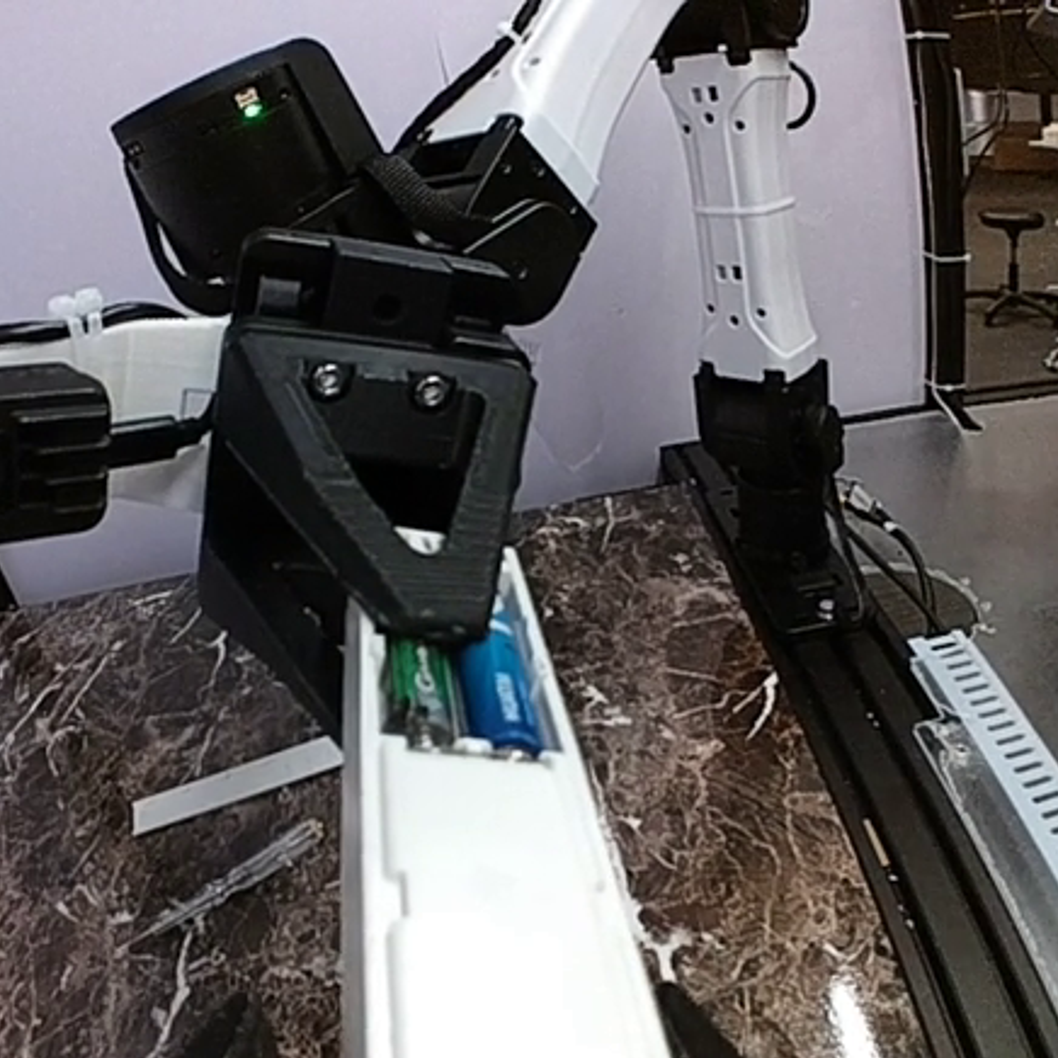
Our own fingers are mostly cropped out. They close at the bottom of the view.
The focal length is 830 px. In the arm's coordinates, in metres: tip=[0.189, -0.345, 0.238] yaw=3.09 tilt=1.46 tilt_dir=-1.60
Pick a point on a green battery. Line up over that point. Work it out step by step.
Green battery: pixel (421, 673)
Going straight down, the gripper lands at: (456, 1026)
Gap right in the picture: about 0.001 m
Gap up in the picture: about 0.040 m
Picture right, in the arm's axes = (cos(yaw), sin(yaw)) = (cos(3.09), sin(3.09)) = (-0.999, 0.052)
Picture up, in the arm's axes = (-sin(yaw), cos(yaw)) = (-0.052, -0.999)
Move = gap right * picture right + gap up * picture up = 0.001 * (-0.999, 0.052) + 0.040 * (-0.052, -0.999) = (-0.003, -0.040) m
New position = tip + move = (0.189, -0.345) + (-0.003, -0.040) = (0.186, -0.385) m
Length of the move = sqrt((-0.003)^2 + (-0.040)^2) = 0.040 m
Lined up before the move (within 0.02 m)? 0.040 >= 0.02, so no
